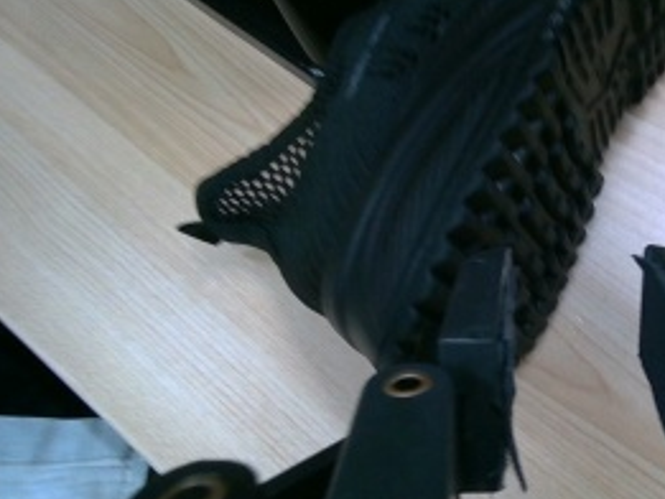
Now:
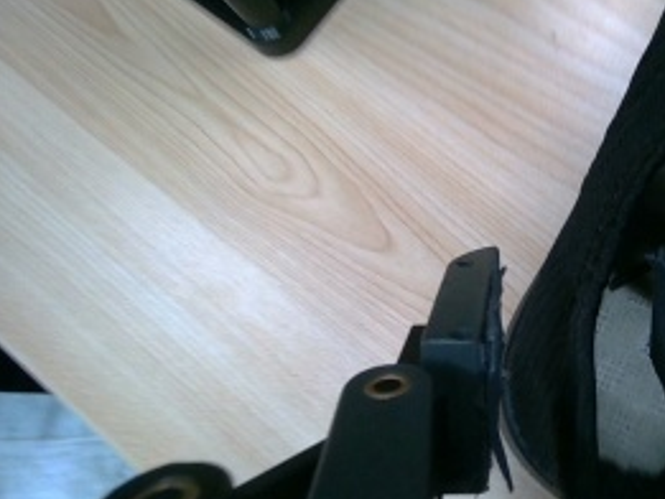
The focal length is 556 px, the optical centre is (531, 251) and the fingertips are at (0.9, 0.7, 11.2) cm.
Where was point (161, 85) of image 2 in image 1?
[221, 115]
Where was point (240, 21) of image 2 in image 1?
[306, 59]
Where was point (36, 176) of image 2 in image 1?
[92, 195]
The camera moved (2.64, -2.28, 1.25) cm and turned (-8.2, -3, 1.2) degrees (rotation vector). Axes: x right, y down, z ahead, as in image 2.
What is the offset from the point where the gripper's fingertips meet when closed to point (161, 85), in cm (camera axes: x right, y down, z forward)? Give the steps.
In image 1: (221, 115)
Lens distortion: small
Without the rotation = (221, 115) rotated by (8.2, 3, -1.2) degrees = (242, 39)
Disparity in x = 242 - 161 = 81 px
Pixels from centre = 242 - 531 = -289 px
Depth = (focal length × move right - pixels from centre × move ahead) / disparity = (556 × 2.64 - (-289) × 1.25) / 81 = (1467.84 - (-361.25)) / 81 = 1829.09 / 81 = 22.6 cm
Right of the camera ≈ -15.2 cm
Down from the camera ≈ -6.8 cm
From the fingertips = (right, down, depth) - fingertips = (-15.2, -6.8, 22.6) - (0.9, 0.7, 11.2) = (-16.1, -7.5, 11.4) cm
Is that point where the fingertips would close? no
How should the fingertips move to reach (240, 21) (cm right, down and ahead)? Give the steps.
In image 1: (306, 59)
Lens distortion: small
Without the rotation = (306, 59) rotated by (8.2, 3, -1.2) degrees = (322, -25)
Disparity in x = 322 - 240 = 82 px
Pixels from centre = 322 - 531 = -209 px
Depth = (focal length × move right - pixels from centre × move ahead) / disparity = (556 × 2.64 - (-209) × 1.25) / 82 = (1467.84 - (-261.25)) / 82 = 1729.09 / 82 = 21.1 cm
Right of the camera = (x - centre x) × depth / focal length = (240 - 531) × 21.1 / 556 = -11.0 cm
Down from the camera = (y - centre y) × depth / focal length = (21 - 251) × 21.1 / 556 = -8.7 cm
From the fingertips = (right, down, depth) - fingertips = (-11.0, -8.7, 21.1) - (0.9, 0.7, 11.2) = (-11.9, -9.4, 9.9) cm
Is that point where the fingertips would close? no
